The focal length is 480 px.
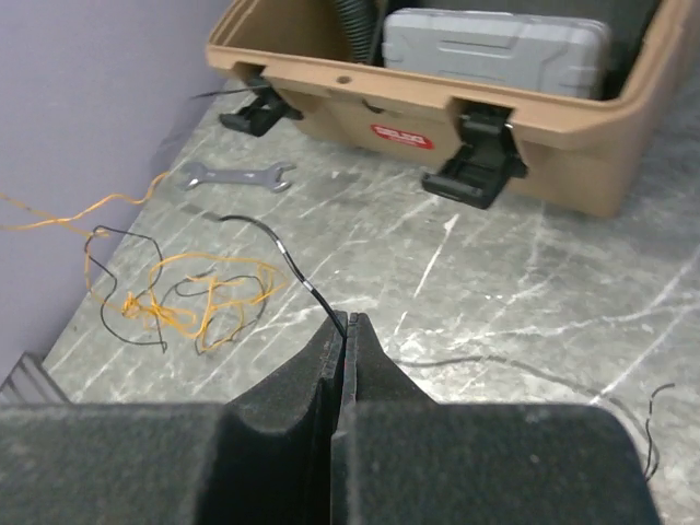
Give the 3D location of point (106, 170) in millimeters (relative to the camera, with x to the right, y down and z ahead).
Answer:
(-381, -145, 753)

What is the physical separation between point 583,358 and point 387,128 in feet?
0.929

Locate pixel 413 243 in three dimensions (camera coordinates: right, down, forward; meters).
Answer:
(0.069, -0.021, 0.506)

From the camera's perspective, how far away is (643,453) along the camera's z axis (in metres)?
0.340

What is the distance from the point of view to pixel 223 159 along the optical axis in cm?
72.2

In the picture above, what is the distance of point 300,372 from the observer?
9.3cm

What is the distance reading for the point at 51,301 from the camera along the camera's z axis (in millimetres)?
756

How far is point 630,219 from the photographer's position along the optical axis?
16.14 inches

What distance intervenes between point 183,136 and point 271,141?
0.208 metres

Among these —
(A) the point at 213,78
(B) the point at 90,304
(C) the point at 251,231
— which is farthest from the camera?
(A) the point at 213,78

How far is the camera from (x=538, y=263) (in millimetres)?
434

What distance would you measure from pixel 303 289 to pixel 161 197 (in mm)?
348

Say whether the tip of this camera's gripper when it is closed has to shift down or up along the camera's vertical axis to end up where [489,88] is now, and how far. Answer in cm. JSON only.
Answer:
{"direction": "up", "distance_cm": 13.6}

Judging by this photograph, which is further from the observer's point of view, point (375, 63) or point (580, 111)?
point (375, 63)

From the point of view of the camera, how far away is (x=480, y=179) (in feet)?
1.085

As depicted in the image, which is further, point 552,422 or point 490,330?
point 490,330

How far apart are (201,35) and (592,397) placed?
785 millimetres

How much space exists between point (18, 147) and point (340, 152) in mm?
443

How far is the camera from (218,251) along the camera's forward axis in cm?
64.6

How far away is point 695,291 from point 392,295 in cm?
26.4

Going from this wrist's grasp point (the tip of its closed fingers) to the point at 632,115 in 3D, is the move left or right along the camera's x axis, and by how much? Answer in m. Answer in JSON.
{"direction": "right", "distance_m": 0.165}

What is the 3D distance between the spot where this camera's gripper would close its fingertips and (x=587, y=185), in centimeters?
30.0

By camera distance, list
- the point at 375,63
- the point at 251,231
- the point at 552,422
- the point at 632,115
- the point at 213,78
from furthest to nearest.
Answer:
the point at 213,78 → the point at 251,231 → the point at 375,63 → the point at 632,115 → the point at 552,422

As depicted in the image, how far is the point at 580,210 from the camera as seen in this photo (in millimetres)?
417

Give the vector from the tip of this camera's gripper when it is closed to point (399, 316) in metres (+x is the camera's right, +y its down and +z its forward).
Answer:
(0.051, 0.037, 0.331)

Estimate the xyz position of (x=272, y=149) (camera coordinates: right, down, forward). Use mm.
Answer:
(-109, -161, 678)

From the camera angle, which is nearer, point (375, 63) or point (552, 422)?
point (552, 422)
